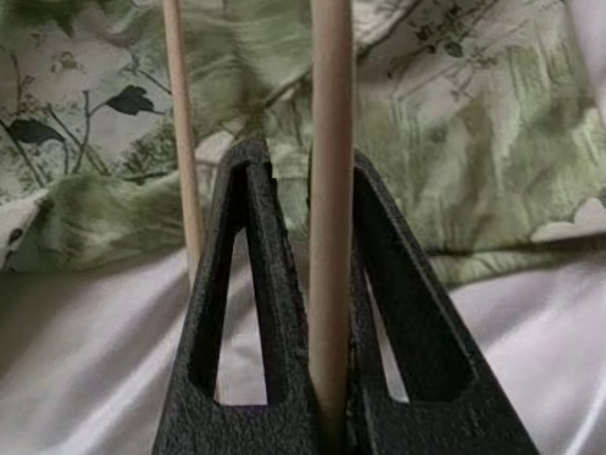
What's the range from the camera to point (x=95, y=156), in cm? 33.3 cm
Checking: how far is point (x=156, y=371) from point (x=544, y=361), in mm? 150 mm
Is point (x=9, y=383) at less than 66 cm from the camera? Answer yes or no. yes
